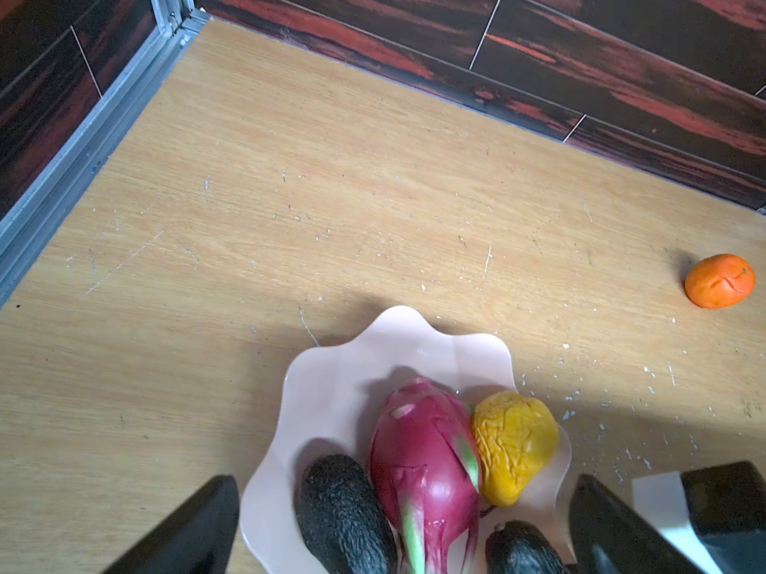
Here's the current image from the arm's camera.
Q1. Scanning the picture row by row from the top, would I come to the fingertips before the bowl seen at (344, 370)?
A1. no

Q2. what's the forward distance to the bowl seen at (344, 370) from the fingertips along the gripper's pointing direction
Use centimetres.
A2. 16.8 cm

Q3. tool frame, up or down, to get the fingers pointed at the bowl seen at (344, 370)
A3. down

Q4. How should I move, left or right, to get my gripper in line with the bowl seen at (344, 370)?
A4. left

